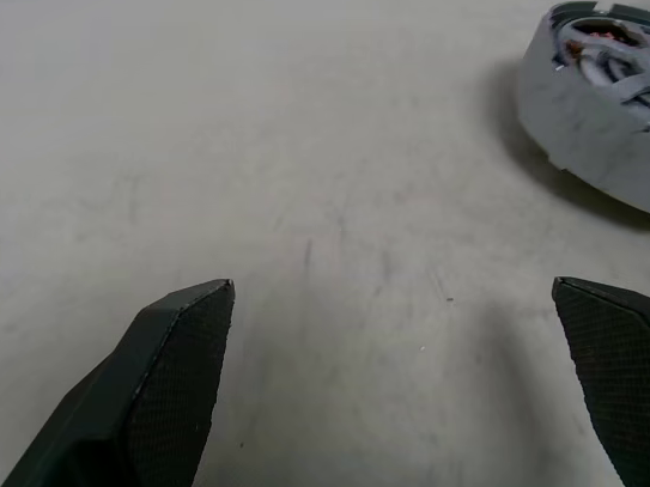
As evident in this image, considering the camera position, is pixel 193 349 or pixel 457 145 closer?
pixel 193 349

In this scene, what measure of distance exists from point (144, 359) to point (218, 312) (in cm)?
3.5

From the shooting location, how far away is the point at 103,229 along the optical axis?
0.113 meters

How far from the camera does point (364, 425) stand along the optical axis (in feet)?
0.282

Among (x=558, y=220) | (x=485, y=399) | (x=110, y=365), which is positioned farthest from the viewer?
(x=558, y=220)

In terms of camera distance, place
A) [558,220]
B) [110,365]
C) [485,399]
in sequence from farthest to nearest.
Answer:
[558,220] > [485,399] > [110,365]

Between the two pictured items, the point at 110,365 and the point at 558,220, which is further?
the point at 558,220

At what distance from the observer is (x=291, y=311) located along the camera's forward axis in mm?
100

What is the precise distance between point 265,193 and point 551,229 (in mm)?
76

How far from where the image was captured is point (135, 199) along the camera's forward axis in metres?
0.120

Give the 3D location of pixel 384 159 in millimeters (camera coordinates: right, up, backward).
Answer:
(17, 24, -136)

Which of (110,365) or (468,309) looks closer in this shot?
(110,365)

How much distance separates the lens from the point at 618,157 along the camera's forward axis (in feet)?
0.351

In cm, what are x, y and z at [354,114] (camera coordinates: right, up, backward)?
(0.9, 4.0, -14.7)

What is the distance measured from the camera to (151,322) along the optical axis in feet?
0.238

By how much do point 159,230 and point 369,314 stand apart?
0.175 feet

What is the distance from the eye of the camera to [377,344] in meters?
0.098

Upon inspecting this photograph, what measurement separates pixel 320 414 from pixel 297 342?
1.5 centimetres

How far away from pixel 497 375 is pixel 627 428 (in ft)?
0.081

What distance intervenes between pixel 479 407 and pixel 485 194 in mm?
63

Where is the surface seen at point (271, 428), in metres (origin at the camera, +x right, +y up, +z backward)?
(-0.009, -0.032, -0.080)

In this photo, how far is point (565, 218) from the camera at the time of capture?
0.124 metres

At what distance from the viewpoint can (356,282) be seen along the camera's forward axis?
10.8cm
